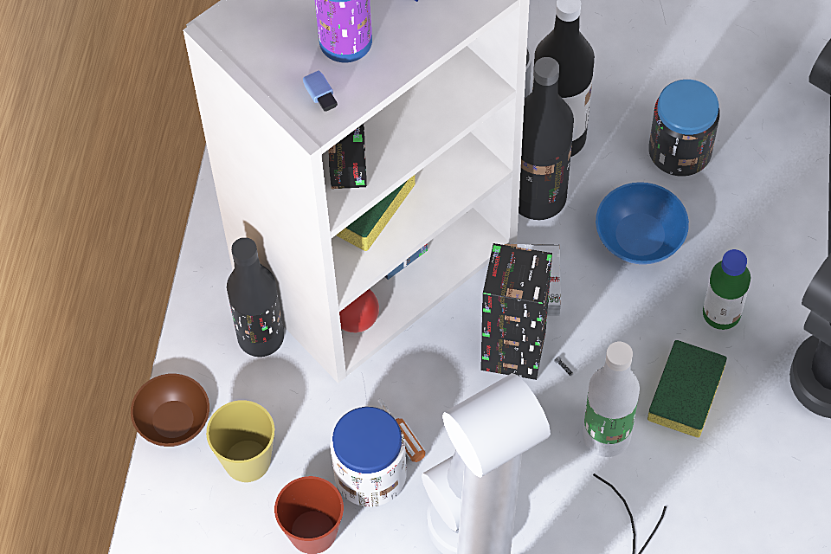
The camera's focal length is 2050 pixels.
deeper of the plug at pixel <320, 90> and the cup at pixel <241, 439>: The cup.
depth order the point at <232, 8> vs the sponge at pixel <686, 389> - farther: The sponge at pixel <686, 389>.
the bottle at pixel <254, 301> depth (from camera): 8.1 ft.
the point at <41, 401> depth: 8.7 ft.
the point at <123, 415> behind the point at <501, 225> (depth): 1.6 ft.
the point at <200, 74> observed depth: 7.3 ft.
